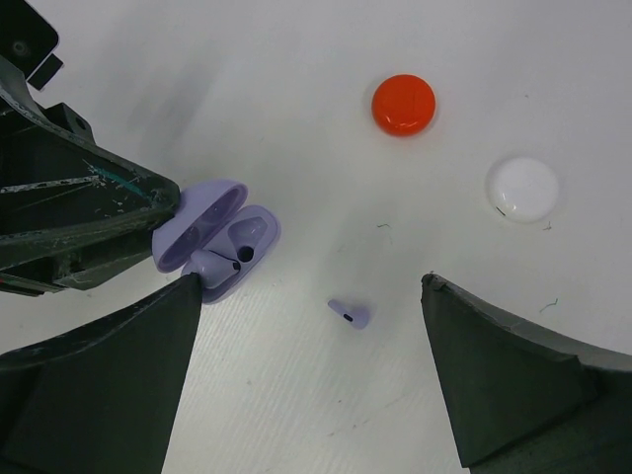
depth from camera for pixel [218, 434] ~29.0 cm
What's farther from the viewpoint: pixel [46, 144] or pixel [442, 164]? Pixel [442, 164]
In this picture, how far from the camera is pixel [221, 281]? ~15.4 cm
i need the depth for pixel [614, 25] ~30.9 cm
